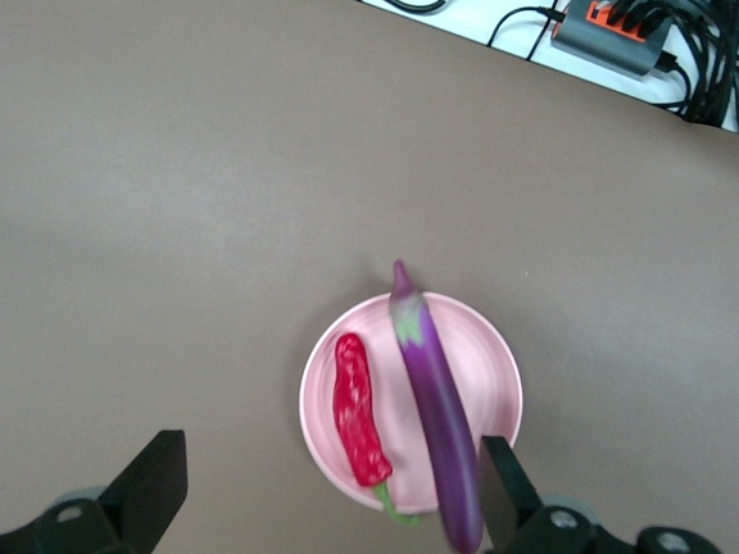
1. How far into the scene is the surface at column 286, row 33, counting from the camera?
It's 46 cm away.
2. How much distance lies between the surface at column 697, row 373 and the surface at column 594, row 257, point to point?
About 15 cm, straight-line.
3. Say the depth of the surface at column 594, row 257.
47 cm.
